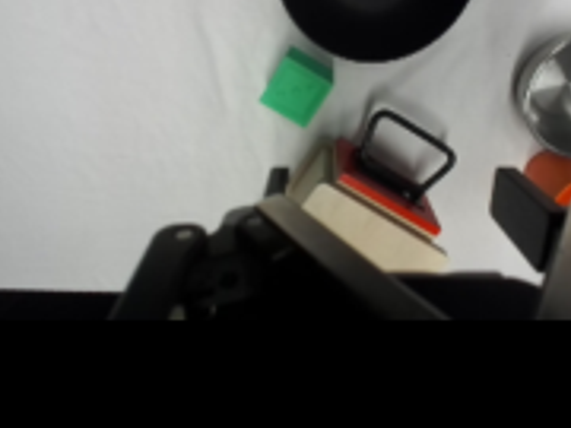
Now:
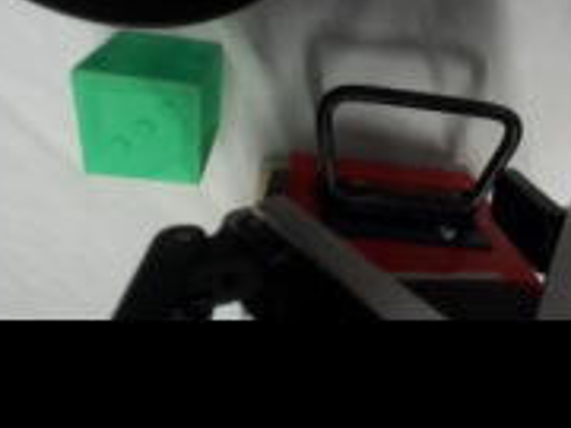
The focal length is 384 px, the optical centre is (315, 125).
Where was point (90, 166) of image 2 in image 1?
[262, 99]
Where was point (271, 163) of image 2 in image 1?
[323, 141]
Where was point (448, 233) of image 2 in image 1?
[406, 194]
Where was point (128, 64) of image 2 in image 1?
[302, 63]
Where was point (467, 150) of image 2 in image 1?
[424, 171]
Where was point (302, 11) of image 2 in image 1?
[375, 71]
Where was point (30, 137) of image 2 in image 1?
[211, 76]
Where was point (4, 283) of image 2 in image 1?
[130, 153]
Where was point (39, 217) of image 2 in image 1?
[182, 120]
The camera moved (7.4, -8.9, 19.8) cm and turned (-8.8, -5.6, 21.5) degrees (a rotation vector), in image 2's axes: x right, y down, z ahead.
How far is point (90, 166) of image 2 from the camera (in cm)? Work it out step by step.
Same point in image 1: (262, 99)
Lens distortion: small
Without the rotation = (262, 99) rotated by (8.8, 5.6, -21.5) degrees = (282, 55)
Parallax in x = 282 - 90 = 192 px
Pixels from centre = 282 - 315 = -33 px
Depth = (focal length * move right - pixels from centre * move ahead) / parallax = (384 * 7.4 - (-33) * 19.8) / 192 = (2841.6 - (-653.4)) / 192 = 3495 / 192 = 18.2 cm
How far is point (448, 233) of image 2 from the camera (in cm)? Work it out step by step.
Same point in image 1: (406, 194)
Lens distortion: small
Without the rotation = (406, 194) rotated by (8.8, 5.6, -21.5) degrees = (454, 91)
Parallax in y = 91 - 233 = -142 px
Pixels from centre = 91 - 125 = -34 px
Depth = (focal length * move down - pixels from centre * move ahead) / parallax = (384 * (-8.9) - (-34) * 19.8) / (-142) = (-3417.6 - (-673.2)) / (-142) = -2744.4 / (-142) = 19.3 cm
